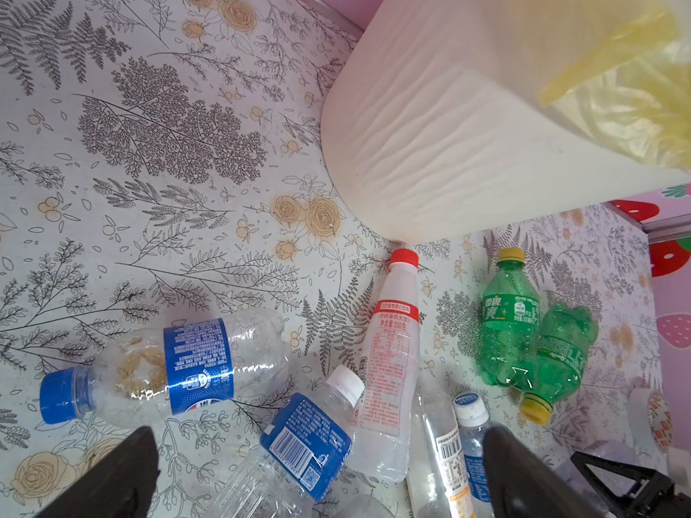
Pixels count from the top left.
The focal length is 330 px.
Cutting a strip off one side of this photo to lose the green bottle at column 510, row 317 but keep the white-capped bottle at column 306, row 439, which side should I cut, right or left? right
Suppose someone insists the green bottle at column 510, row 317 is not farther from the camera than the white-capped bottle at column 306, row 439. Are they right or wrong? wrong
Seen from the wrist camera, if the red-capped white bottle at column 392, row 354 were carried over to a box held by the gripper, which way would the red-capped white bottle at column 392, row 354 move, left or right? left
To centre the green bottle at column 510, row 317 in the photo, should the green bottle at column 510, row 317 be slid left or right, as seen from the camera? left
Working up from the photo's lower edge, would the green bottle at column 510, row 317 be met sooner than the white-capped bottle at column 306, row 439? no
